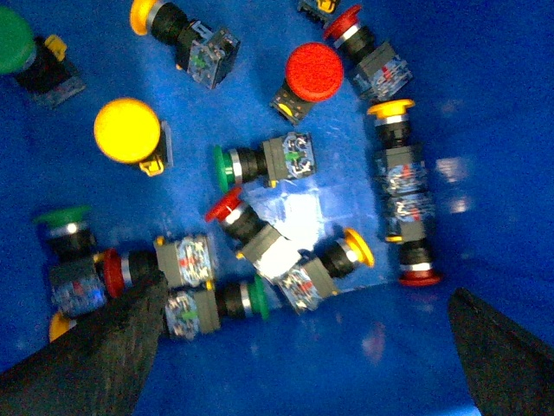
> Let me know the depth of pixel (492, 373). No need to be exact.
8cm
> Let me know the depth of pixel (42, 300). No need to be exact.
24cm
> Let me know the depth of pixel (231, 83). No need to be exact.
28cm
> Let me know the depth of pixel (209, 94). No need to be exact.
28cm
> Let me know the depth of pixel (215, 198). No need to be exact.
28cm
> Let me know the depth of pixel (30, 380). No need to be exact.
6cm
